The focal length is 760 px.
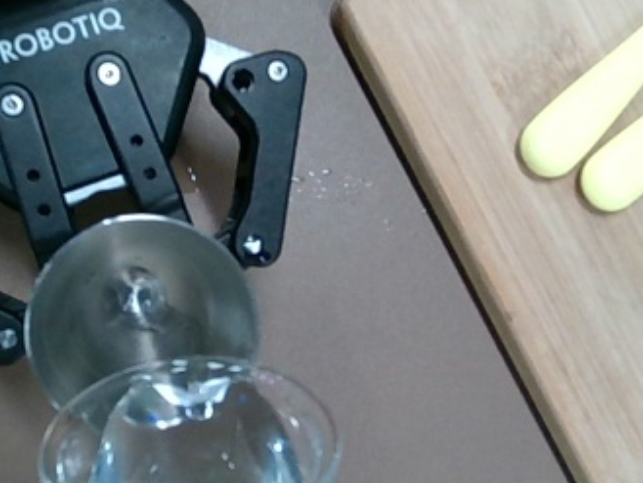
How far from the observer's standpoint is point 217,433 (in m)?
0.148

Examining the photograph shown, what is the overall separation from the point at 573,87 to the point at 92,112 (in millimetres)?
178

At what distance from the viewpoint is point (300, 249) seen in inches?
11.00

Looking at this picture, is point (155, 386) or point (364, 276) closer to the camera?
point (155, 386)

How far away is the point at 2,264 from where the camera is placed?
0.856ft

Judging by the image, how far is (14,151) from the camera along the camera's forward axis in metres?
0.163

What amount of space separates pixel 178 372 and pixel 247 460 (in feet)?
0.077

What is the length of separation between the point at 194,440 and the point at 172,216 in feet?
0.168

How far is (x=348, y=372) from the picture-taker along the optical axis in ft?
0.917

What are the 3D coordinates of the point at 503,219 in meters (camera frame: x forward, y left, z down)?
(0.275, -0.064, -0.007)

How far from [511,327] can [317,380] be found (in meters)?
0.072

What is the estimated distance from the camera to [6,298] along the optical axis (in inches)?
7.08

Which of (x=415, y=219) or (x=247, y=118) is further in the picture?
(x=415, y=219)

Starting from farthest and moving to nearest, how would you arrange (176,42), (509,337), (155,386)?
(509,337) > (176,42) > (155,386)

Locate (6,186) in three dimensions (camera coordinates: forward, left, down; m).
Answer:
(0.165, 0.071, -0.012)

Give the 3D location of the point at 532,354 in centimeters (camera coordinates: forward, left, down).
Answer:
(27.4, -7.5, 4.1)

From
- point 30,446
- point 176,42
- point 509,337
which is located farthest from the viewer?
point 509,337

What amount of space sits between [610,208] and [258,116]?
0.491ft

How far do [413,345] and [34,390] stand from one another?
0.457 ft

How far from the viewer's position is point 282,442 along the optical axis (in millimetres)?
151

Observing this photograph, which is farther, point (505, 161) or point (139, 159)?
point (505, 161)

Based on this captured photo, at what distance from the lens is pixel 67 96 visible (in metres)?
0.166

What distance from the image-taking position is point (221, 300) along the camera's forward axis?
0.172 meters
